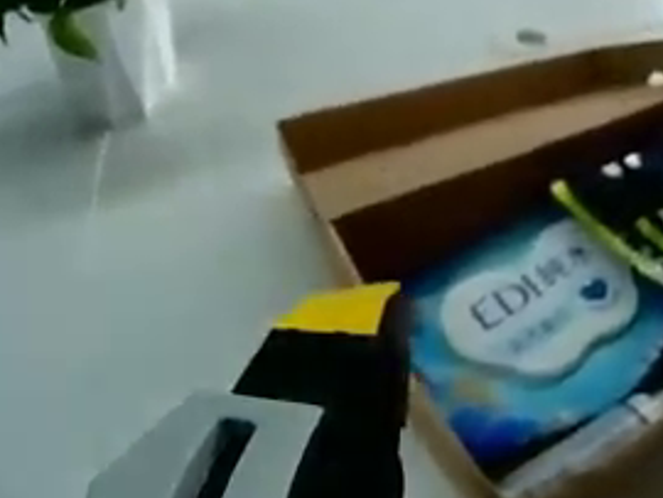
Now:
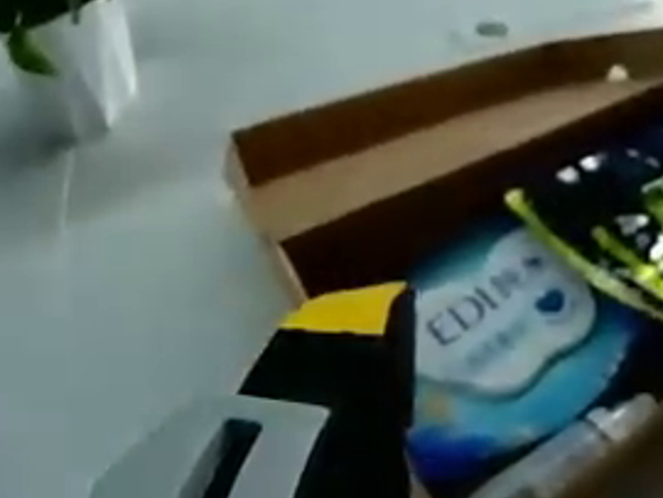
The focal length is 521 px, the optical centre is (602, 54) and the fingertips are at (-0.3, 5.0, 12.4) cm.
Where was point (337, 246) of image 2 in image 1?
[388, 226]
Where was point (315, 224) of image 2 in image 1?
[367, 204]
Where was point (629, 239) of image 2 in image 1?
out of view
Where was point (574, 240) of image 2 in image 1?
[620, 229]
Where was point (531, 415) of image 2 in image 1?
[572, 399]
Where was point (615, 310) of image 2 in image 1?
[658, 296]
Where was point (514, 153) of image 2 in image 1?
[562, 146]
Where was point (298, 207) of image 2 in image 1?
[348, 189]
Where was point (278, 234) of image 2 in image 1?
[329, 213]
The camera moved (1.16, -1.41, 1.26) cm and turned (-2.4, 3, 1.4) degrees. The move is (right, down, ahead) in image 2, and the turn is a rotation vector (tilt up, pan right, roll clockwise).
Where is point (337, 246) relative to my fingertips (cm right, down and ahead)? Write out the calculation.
Match in image 1: (388, 226)
Lens distortion: too large to triangulate
Depth by eye ≈ 21.1 cm
Right of the camera ≈ -12.5 cm
Down from the camera ≈ 9.1 cm
Offset = (right, down, depth) - fingertips = (-12.5, 9.1, 21.1) - (-0.3, 5.0, 12.4) = (-12.2, 4.1, 8.7) cm
Between the fingers? no
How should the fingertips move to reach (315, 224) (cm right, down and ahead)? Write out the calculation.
Match in image 1: (367, 204)
Lens distortion: too large to triangulate
Depth by eye ≈ 20.0 cm
Right of the camera ≈ -12.9 cm
Down from the camera ≈ 7.7 cm
Offset = (right, down, depth) - fingertips = (-12.9, 7.7, 20.0) - (-0.3, 5.0, 12.4) = (-12.6, 2.7, 7.6) cm
Between the fingers? no
